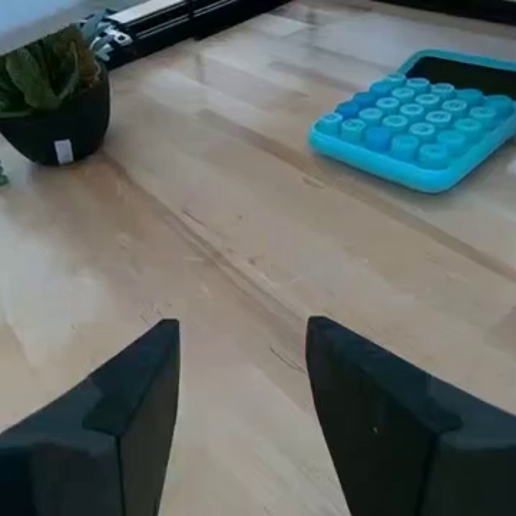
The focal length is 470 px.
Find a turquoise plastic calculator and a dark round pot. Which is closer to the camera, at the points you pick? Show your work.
Turquoise plastic calculator: at (419, 128), depth ≈ 30.0 cm
Dark round pot: at (56, 136), depth ≈ 35.6 cm
Comparison: 30.0 < 35.6
Closer: turquoise plastic calculator
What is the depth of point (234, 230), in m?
0.298
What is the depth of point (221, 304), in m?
0.255
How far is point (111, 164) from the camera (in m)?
0.377
